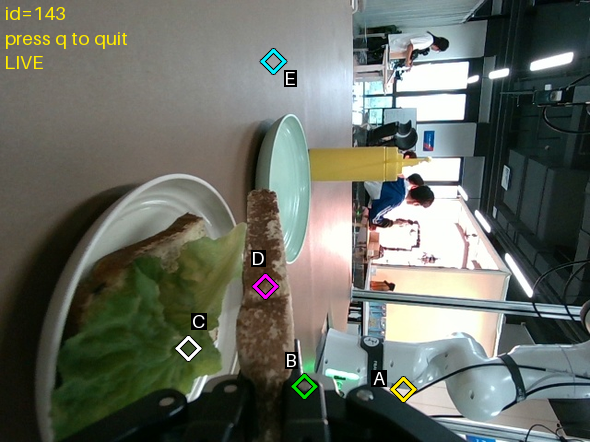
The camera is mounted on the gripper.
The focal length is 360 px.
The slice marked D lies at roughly 14 centimetres from the camera.
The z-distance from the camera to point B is 12 centimetres.
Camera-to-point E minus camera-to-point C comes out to 25 centimetres.
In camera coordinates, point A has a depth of 85 centimetres.
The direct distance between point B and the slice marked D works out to 4 centimetres.
